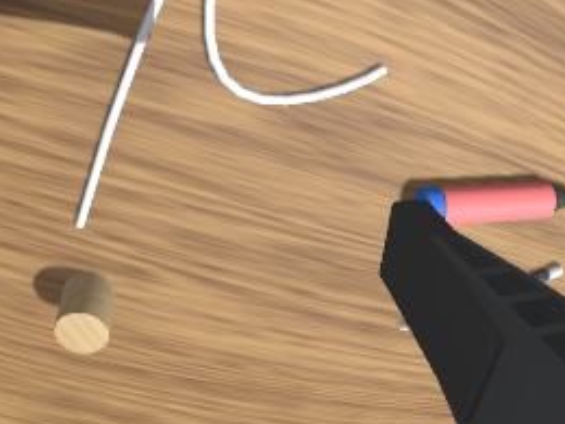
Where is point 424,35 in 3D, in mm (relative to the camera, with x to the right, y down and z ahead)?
(60, -70, 215)

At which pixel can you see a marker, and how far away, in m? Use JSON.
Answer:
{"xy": [496, 201], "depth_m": 0.244}

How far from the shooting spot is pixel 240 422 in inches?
12.44

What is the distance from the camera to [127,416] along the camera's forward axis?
300 mm

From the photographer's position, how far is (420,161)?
24.5 centimetres

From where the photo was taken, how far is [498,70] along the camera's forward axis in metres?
0.229

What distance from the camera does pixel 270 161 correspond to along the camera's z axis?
232 mm

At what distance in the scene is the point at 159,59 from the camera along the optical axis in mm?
201

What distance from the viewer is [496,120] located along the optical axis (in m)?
0.241

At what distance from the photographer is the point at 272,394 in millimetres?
307

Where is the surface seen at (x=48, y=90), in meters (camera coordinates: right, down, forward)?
(-0.090, -0.047, 0.199)
